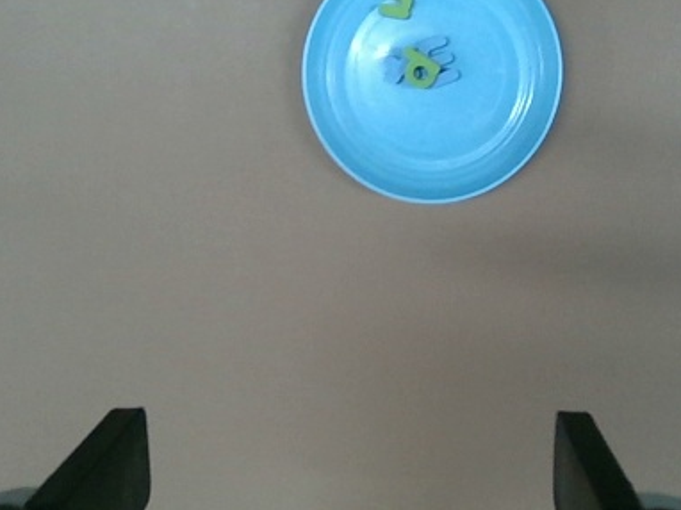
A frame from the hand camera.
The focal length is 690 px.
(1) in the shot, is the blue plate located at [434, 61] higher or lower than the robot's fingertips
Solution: higher
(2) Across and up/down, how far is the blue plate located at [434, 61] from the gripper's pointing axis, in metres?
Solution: right by 0.040 metres and up by 0.128 metres
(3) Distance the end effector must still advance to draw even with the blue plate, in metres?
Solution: about 0.382 metres
